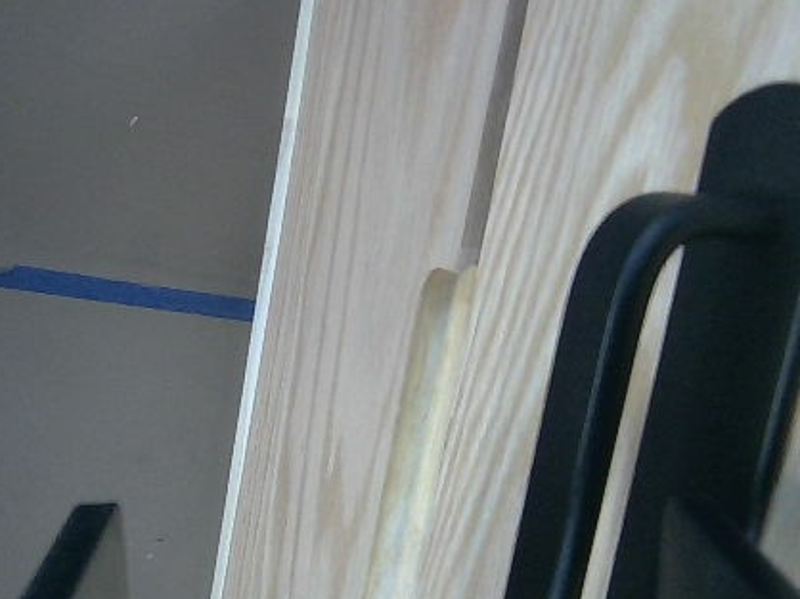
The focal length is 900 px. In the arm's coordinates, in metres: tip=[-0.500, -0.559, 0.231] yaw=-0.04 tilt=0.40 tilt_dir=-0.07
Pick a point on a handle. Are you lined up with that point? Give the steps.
Handle: at (598, 490)
Going straight down, the gripper lands at: (143, 294)
Gap right in the image ≈ 0.026 m
Gap up in the image ≈ 0.012 m, after correcting for the viewing angle (in raw pixels, the point is below the landing spot)
Image right, in the arm's axes = (cos(yaw), sin(yaw)) = (cos(-0.04), sin(-0.04)) = (0.999, -0.040)
Image up, in the arm's axes = (-sin(yaw), cos(yaw)) = (0.040, 0.999)
Move = gap right × image right + gap up × image up = 0.026 × (0.999, -0.040) + 0.012 × (0.040, 0.999) = (0.026, 0.011) m
Goal = tip + move = (-0.500, -0.559) + (0.026, 0.011) = (-0.474, -0.548) m
Distance to move = √(0.026² + 0.011²) = 0.028 m
Lined up (within 0.02 m)? 0.028 ≥ 0.02, so no
